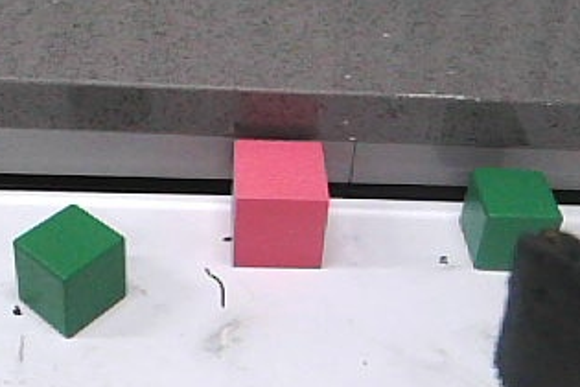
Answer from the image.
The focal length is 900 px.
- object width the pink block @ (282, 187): 59 millimeters
